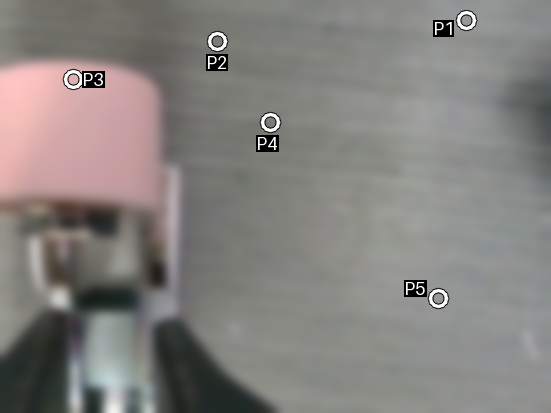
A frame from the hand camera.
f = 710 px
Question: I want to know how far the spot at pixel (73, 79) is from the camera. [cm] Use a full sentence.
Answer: The spot at pixel (73, 79) has a depth from the camera of 8 cm.

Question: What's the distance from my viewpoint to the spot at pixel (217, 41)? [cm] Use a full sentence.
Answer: The spot at pixel (217, 41) has a depth from the camera of 14 cm.

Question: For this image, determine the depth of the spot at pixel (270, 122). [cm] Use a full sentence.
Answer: By my estimate, the spot at pixel (270, 122) is 15 cm from the camera.

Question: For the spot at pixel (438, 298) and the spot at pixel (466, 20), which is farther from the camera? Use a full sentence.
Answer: Ranking the spot at pixel (438, 298) and the spot at pixel (466, 20) by depth, the farther comes out as the spot at pixel (438, 298).

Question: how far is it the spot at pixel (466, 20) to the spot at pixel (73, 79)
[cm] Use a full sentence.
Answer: The distance of the spot at pixel (466, 20) from the spot at pixel (73, 79) is about 9 cm.

